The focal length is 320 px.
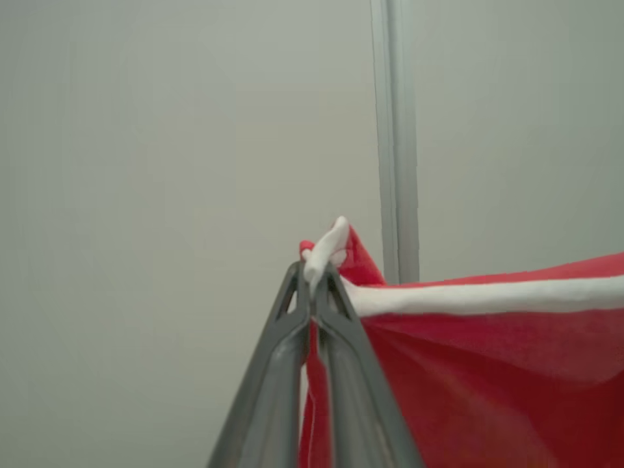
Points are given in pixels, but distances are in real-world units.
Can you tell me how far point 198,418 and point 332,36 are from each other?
53.4 cm

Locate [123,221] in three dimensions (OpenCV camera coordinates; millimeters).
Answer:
(-232, -15, 393)

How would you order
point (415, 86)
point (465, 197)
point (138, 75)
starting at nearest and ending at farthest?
point (138, 75) → point (415, 86) → point (465, 197)

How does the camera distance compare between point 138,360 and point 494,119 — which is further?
point 494,119

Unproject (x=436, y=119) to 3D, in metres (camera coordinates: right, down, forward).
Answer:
(0.183, -0.170, 0.466)

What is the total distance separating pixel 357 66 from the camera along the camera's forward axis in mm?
423

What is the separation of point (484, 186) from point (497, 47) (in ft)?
0.686

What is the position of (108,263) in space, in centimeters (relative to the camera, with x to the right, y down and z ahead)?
(-25.1, 3.7, 39.6)

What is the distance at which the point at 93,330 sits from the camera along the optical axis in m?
0.404

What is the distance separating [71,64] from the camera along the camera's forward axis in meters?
0.360

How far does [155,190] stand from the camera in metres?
0.396

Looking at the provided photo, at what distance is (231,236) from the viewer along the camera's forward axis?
42.0cm

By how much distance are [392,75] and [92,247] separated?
449 millimetres

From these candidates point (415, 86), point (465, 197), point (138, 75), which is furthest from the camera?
point (465, 197)

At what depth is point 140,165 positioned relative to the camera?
39.0 centimetres

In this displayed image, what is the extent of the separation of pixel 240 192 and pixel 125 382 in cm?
28.8

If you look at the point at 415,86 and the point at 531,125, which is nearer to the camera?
the point at 415,86

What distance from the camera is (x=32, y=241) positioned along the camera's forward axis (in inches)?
14.85

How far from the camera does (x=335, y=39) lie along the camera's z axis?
0.410m

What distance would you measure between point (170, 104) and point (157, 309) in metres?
0.255

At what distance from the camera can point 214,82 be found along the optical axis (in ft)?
1.287

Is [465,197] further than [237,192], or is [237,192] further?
[465,197]

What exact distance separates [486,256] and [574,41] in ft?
1.231
